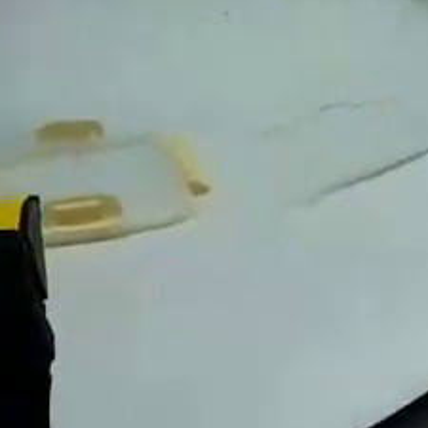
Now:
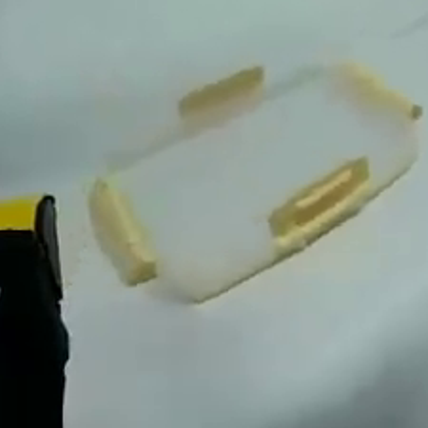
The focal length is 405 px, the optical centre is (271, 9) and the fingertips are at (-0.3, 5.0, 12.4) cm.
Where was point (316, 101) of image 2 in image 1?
[133, 159]
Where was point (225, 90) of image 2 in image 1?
[67, 131]
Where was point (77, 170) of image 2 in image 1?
out of view
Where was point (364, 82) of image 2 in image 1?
[169, 152]
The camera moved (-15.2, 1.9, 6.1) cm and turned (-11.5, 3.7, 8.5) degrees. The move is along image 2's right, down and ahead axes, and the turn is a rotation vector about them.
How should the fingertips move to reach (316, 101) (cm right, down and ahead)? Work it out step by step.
In image 1: (133, 159)
Lens distortion: significant, but it mostly cancels in the depth
Without the rotation = (133, 159) rotated by (11.5, -3.7, -8.5) degrees = (129, 94)
Parallax in x = 129 − 316 = -187 px
Pixels from centre = 129 − 271 = -142 px
Depth = (focal length × move right − pixels from centre × move ahead) / parallax = (405 × (-15.2) − (-142) × 6.1) / (-187) = (-6156 − (-866.2)) / (-187) = -5289.8 / (-187) = 28.3 cm
Right of the camera ≈ 3.2 cm
Down from the camera ≈ 6.6 cm
Offset = (right, down, depth) − fingertips = (3.2, 6.6, 28.3) − (-0.3, 5.0, 12.4) = (3.5, 1.6, 15.9) cm
Would the fingertips close on that exact spot? no
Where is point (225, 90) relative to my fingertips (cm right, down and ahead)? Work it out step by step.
In image 1: (67, 131)
Lens distortion: too large to triangulate
Estimated depth ≈ 25.0 cm
Right of the camera = (x − centre x) × depth / focal length = (225 − 271) × 25.0 / 405 = -2.8 cm
Down from the camera = (y − centre y) × depth / focal length = (90 − 9) × 25.0 / 405 = 5.0 cm
Offset = (right, down, depth) − fingertips = (-2.8, 5.0, 25.0) − (-0.3, 5.0, 12.4) = (-2.5, 0.0, 12.6) cm
Would the fingertips close on that exact spot? no
